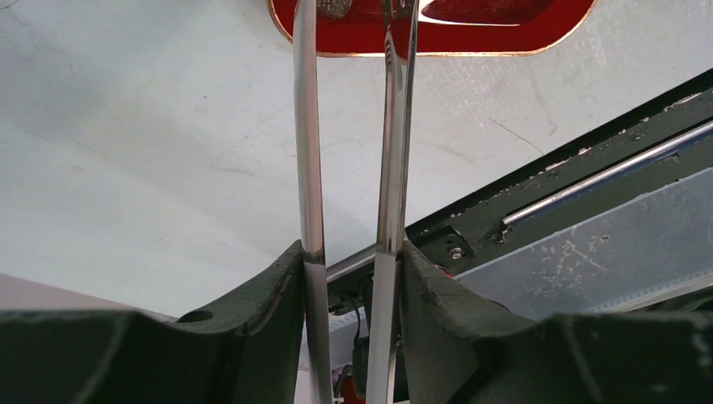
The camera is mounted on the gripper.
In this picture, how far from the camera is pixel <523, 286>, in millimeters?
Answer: About 517 mm.
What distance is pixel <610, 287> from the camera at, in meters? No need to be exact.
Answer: 0.57 m.
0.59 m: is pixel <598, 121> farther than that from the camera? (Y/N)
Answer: N.
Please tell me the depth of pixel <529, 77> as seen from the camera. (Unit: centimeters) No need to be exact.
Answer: It's about 24 cm away.
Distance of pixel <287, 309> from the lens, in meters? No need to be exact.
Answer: Around 0.09 m.
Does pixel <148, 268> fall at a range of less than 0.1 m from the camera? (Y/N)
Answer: N.
